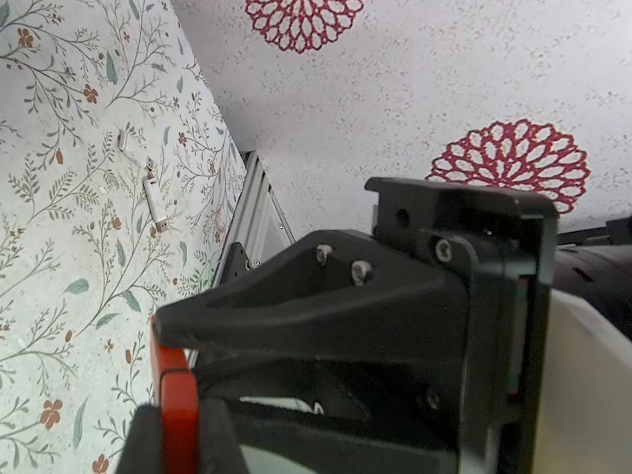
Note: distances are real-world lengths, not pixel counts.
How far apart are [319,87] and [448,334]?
624 mm

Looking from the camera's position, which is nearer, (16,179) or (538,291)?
(538,291)

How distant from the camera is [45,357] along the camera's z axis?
0.266 m

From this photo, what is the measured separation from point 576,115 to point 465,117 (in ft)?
0.466

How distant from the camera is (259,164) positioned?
772mm

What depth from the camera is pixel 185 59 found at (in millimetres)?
556

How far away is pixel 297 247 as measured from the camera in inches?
6.44

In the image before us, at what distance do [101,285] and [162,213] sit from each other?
0.121 metres

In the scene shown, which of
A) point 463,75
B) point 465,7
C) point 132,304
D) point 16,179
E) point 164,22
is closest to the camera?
point 16,179

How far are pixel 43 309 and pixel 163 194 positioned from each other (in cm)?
19.8

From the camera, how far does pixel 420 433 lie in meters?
0.140

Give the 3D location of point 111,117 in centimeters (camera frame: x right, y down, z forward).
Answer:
(-20.1, -11.0, 37.5)

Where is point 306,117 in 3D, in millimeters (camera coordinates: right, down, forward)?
(-19, -194, 734)

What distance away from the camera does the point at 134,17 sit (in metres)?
0.445

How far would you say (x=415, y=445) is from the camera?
13.5 centimetres

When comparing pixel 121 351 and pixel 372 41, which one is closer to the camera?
pixel 121 351

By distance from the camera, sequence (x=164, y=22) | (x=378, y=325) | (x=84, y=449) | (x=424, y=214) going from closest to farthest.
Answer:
(x=378, y=325) → (x=424, y=214) → (x=84, y=449) → (x=164, y=22)

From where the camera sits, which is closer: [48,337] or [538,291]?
[538,291]

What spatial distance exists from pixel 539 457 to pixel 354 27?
24.07 inches

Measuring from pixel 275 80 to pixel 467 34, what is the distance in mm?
277

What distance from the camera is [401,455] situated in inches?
5.28

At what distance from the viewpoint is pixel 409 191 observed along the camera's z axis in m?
0.162

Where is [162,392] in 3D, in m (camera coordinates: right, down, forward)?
(-0.034, 0.032, 0.091)
